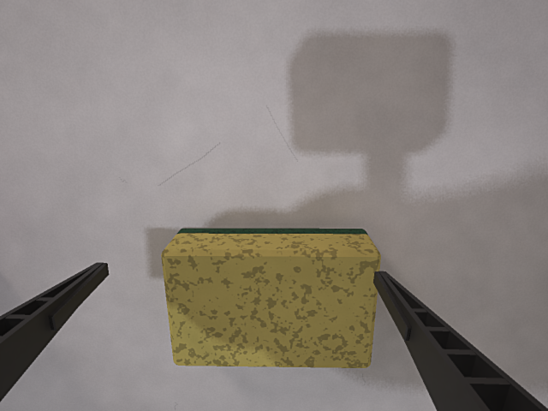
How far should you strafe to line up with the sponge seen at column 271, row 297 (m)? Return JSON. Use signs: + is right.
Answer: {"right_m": 0.011}
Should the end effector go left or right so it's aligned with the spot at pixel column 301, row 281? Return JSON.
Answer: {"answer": "right"}
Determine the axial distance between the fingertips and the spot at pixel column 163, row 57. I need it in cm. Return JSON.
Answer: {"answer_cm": 4.4}
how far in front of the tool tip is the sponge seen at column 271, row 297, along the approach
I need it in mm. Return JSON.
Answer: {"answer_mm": 15}
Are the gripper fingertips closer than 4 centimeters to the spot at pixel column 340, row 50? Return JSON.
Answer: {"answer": false}
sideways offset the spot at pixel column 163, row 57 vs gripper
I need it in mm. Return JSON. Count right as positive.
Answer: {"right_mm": -35}
